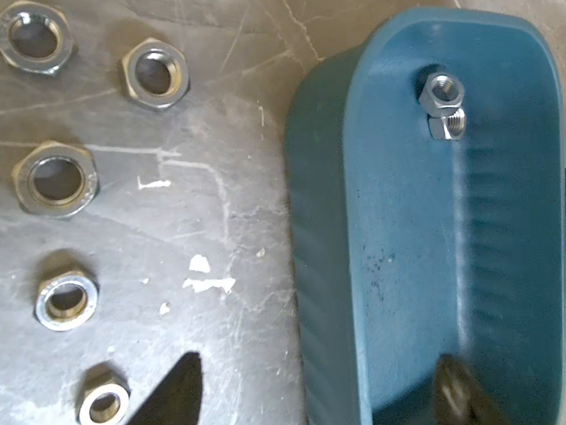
Which way does the small nut located at (33, 38) slide in the picture if it's pulled toward the hex nut located at (441, 96), left or right?
right
Between the claim that the hex nut located at (441, 96) is further left than the small nut located at (33, 38) and the claim that the small nut located at (33, 38) is further left than the hex nut located at (441, 96), which is mistaken, the second claim or the first claim?
the first claim
If the small nut located at (33, 38) and the hex nut located at (441, 96) swapped places, would the small nut located at (33, 38) end up farther from the camera than it is now?
yes
